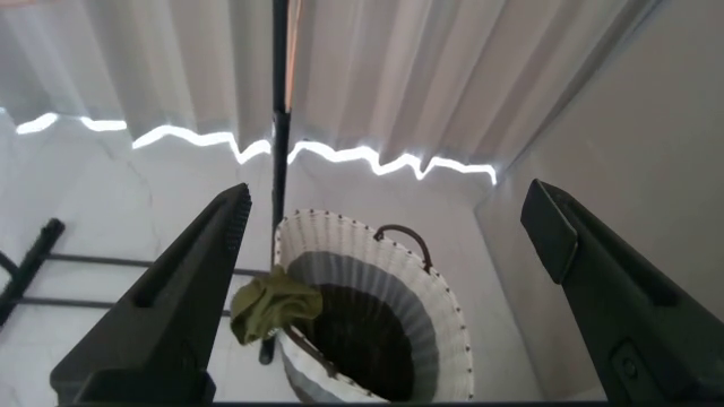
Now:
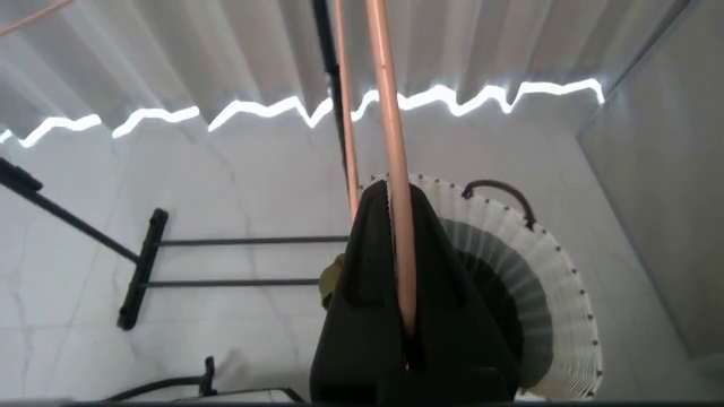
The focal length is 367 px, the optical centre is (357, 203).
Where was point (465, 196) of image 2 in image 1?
[376, 238]
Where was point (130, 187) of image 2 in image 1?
[23, 190]
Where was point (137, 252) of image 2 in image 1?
[17, 262]
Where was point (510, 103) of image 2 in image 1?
[423, 171]
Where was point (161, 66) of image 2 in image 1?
[94, 74]
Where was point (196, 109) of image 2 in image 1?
[123, 122]
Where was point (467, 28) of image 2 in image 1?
[394, 103]
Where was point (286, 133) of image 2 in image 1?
[214, 165]
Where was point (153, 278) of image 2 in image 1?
[29, 293]
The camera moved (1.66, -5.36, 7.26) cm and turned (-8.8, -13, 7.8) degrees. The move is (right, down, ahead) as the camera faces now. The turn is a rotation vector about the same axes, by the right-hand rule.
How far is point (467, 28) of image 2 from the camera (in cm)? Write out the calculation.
Match in image 1: (394, 103)
Lens distortion: small
With the camera's turn undone = (394, 103) rotated by (8.8, 13, -7.8) degrees = (466, 22)
Disparity in y = 22 - 28 = -6 px, too small to triangulate
Depth by eye ≈ 117.3 cm
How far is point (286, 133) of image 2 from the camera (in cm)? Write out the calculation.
Match in image 1: (214, 165)
Lens distortion: small
With the camera's turn undone = (214, 165) rotated by (8.8, 13, -7.8) degrees = (294, 124)
Disparity in y = 124 - 133 = -9 px, too small to triangulate
Depth by eye ≈ 142.5 cm
